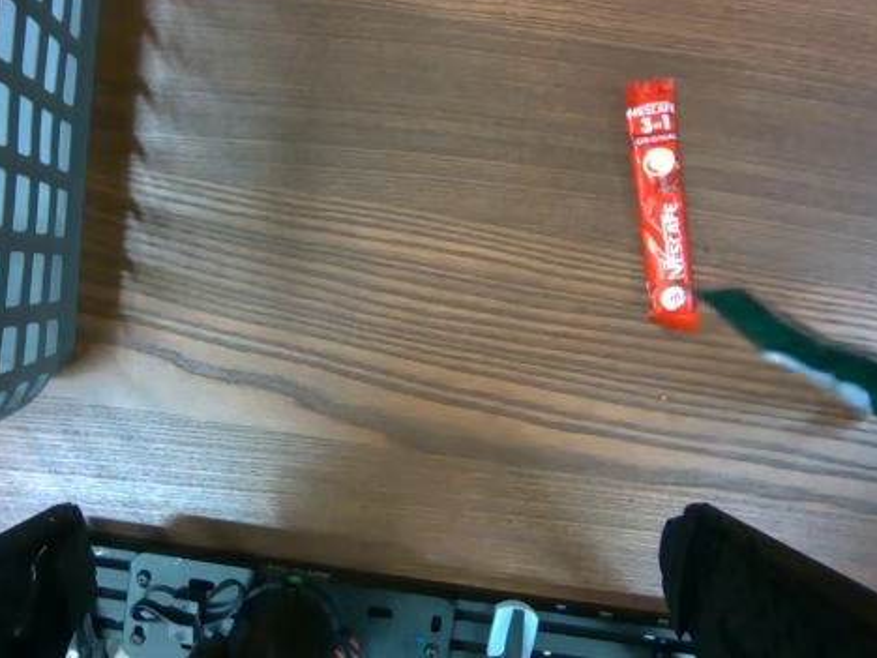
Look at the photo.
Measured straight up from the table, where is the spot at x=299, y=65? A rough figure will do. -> ~0 centimetres
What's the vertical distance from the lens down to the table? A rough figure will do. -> ~38 centimetres
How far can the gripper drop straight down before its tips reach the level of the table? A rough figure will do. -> ~29 centimetres
